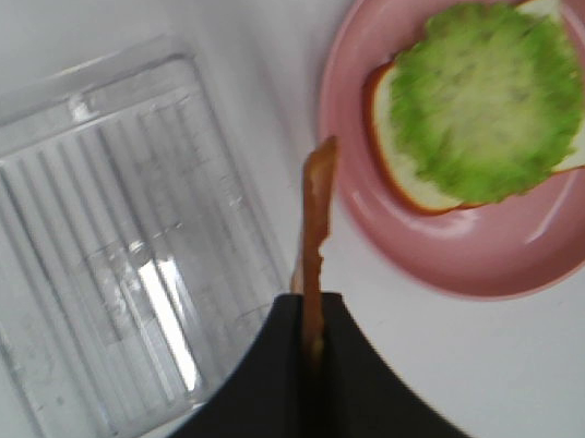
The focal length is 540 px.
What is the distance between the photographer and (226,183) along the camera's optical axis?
31.7 cm

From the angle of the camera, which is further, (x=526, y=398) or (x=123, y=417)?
(x=526, y=398)

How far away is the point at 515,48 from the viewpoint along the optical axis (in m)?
0.305

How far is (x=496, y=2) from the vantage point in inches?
11.96

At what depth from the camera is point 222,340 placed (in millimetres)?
324

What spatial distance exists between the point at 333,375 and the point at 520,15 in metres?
0.288

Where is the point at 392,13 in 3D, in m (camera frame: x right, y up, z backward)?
(0.059, 0.122, -0.314)

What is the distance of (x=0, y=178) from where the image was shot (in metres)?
0.300

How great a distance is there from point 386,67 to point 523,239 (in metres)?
0.142

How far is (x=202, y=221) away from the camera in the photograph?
317 mm

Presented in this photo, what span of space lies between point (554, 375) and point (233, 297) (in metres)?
0.219

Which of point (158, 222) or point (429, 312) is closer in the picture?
point (158, 222)

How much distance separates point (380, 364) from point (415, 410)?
1.4 cm

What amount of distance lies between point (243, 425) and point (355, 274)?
0.267 meters

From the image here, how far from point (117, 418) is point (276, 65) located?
0.224 meters

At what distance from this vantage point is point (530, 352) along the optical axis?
357 millimetres

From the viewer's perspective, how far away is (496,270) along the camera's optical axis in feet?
1.103

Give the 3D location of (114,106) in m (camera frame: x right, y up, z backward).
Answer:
(-0.101, 0.064, -0.305)

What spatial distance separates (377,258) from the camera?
33.6 centimetres

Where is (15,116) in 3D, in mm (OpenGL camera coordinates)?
(-151, 57, -298)

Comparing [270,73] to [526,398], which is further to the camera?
[526,398]
